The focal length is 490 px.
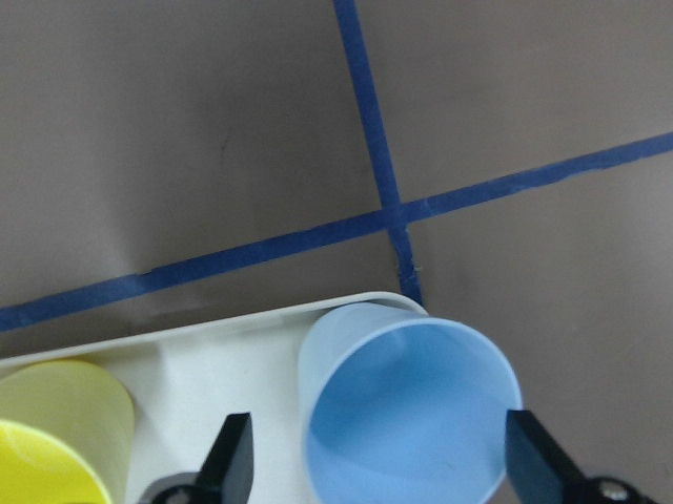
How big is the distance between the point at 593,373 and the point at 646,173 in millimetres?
121

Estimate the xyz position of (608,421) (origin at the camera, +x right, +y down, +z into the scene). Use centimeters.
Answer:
(16.5, 10.3, 29.8)

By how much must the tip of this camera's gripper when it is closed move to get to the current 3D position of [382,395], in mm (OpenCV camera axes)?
(9, 13, 82)

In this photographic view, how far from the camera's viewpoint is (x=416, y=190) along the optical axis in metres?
0.250

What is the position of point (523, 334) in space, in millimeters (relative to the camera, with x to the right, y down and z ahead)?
(104, 46, 275)

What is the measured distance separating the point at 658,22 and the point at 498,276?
0.172 metres

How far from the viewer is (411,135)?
0.246 meters

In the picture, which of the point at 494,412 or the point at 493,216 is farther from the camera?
the point at 493,216

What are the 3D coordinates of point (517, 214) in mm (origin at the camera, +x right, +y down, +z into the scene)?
(97, -21, 266)

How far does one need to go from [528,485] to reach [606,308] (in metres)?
0.191

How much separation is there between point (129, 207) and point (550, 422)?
0.259 metres

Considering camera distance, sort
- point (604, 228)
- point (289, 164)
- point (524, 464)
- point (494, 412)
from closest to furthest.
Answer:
1. point (524, 464)
2. point (494, 412)
3. point (289, 164)
4. point (604, 228)

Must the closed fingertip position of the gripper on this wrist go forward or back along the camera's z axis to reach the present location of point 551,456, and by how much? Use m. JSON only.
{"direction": "back", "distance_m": 0.040}

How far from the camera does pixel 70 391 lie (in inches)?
7.38

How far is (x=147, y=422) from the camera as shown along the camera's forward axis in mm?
229

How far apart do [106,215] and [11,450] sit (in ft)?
0.358

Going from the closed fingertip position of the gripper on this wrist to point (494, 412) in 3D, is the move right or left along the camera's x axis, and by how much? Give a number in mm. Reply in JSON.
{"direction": "right", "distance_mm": 54}

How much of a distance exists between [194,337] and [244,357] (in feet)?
0.085

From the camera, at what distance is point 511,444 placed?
144mm

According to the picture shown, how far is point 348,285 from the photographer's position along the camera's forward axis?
24.8 cm

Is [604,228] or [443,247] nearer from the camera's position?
[443,247]

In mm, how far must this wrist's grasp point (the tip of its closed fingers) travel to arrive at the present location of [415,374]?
83

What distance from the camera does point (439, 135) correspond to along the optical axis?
0.820 ft

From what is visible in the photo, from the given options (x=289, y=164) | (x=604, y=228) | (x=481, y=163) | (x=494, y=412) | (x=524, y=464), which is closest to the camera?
(x=524, y=464)

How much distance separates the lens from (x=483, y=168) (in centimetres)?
25.8

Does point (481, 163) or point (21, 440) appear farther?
point (481, 163)

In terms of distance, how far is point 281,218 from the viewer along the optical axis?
0.235m
